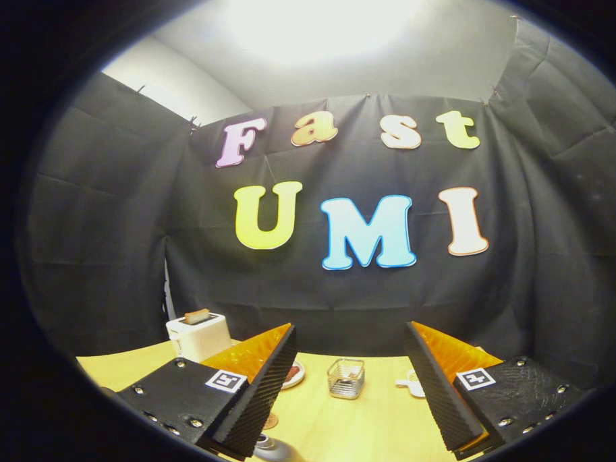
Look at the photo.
more distant of the white cup at column 413, row 386 / the white toaster at column 199, row 335: white toaster
distance between the white cup at column 413, row 386 and point column 387, row 290 (mm): 400
distance camera to point column 196, row 230 (mm): 1066
